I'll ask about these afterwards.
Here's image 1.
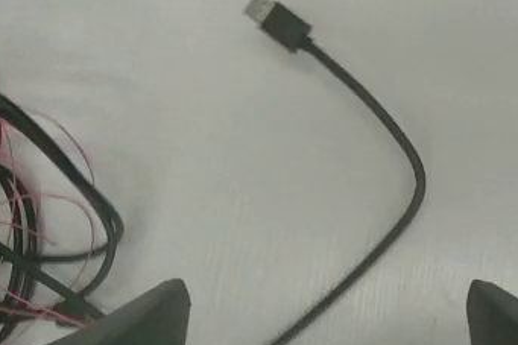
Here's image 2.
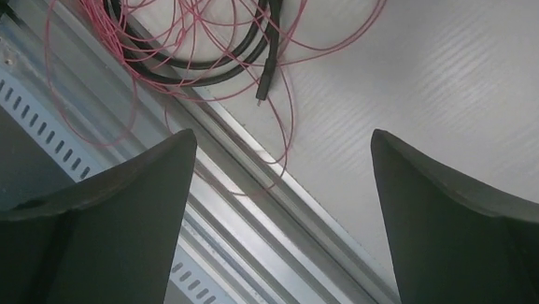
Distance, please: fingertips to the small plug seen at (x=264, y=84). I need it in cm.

10.7 centimeters

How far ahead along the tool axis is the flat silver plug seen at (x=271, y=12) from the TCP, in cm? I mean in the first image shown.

28.1 centimeters

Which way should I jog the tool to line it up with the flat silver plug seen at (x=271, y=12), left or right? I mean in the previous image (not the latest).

left

